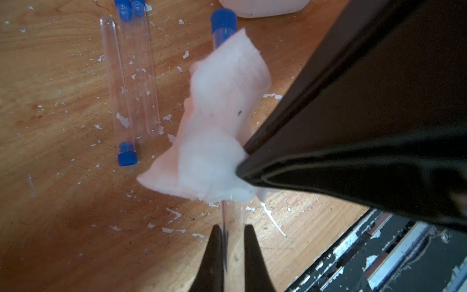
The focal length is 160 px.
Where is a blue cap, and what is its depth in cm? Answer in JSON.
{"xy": [127, 153], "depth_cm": 15.9}
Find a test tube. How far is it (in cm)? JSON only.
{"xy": [115, 81], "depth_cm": 18.1}
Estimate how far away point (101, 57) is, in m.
0.18
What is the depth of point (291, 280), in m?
0.17
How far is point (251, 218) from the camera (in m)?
0.18
